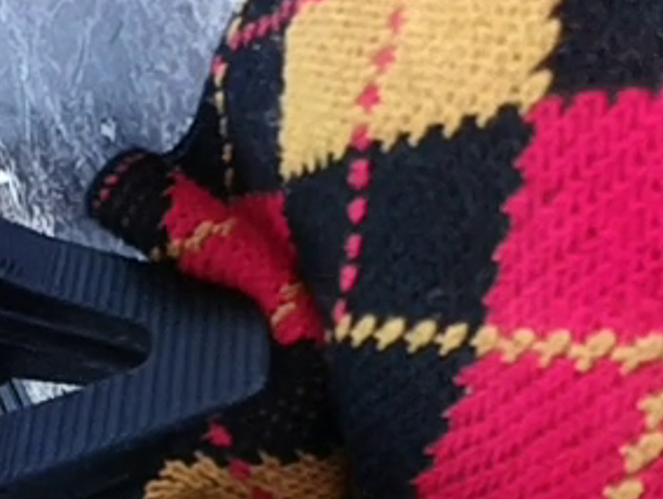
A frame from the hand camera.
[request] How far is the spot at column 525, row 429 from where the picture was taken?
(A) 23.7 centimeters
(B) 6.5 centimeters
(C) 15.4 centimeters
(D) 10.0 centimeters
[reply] B
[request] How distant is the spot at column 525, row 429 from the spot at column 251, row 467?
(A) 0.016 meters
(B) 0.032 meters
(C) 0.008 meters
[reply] B
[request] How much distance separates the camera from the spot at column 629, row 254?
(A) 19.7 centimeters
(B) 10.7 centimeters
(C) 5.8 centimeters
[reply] C
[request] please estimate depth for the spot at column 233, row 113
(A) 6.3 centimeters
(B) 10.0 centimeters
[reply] B
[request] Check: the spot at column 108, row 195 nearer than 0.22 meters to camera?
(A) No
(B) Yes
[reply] B
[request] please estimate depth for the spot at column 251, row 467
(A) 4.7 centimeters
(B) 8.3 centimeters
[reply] B
